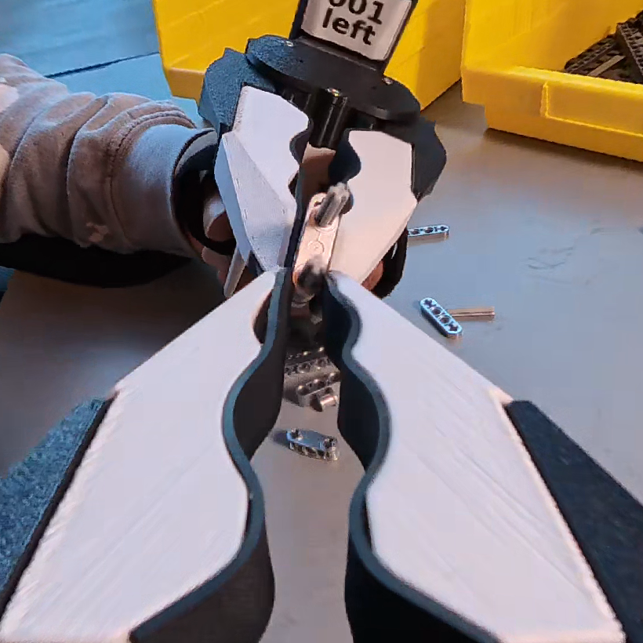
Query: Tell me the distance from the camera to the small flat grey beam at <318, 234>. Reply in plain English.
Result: 6.2 inches.
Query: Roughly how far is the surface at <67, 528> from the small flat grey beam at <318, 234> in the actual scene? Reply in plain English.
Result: Best guess: 4.0 inches.
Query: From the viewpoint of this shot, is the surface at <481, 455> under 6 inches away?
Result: yes
